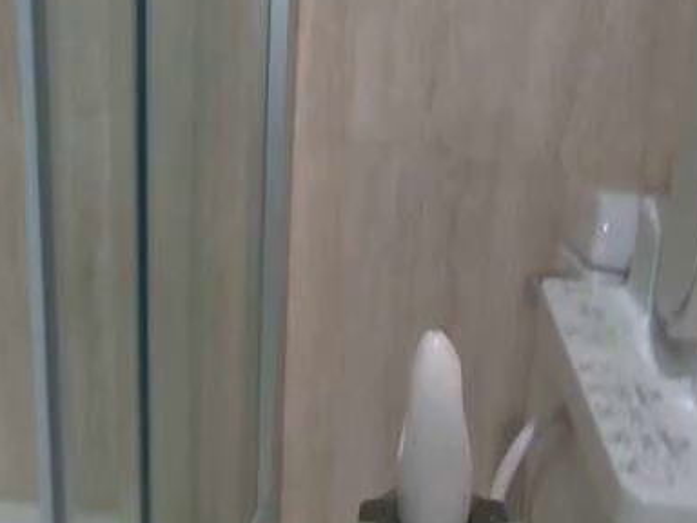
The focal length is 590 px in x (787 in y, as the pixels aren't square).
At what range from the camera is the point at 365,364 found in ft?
2.817

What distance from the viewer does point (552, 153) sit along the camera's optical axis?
0.787 m

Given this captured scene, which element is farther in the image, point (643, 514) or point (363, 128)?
point (363, 128)

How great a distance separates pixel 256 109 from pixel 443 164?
250 mm

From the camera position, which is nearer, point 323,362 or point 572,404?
point 572,404

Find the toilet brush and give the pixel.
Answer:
[434,434]

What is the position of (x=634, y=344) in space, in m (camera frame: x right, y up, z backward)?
(0.250, -0.053, -0.491)

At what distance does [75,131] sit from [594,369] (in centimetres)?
39.5

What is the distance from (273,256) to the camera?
82.0 cm

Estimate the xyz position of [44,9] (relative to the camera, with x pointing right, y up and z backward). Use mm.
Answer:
(-166, 103, -351)

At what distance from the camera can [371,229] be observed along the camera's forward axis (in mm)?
829

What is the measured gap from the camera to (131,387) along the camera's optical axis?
465 mm

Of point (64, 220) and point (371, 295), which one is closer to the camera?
point (64, 220)

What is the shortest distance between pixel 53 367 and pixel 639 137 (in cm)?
71.8

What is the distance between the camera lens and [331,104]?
2.655 feet

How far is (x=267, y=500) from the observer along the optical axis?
843 millimetres

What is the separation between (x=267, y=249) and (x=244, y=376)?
0.134 meters

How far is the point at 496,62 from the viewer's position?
0.777 metres
